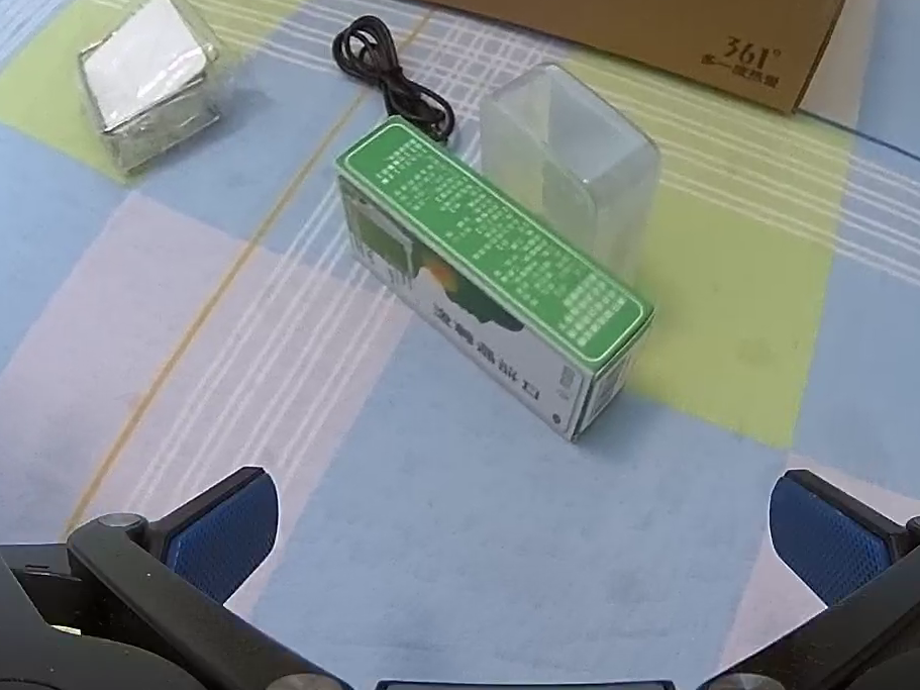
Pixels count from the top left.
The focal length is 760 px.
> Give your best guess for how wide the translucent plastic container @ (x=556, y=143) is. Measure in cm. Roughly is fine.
4
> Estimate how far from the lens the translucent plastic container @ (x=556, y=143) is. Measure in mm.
222
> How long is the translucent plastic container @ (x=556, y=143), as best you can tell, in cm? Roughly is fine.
6
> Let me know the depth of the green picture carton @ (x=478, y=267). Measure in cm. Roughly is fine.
23
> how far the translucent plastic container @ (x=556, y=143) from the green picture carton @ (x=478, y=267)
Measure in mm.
44
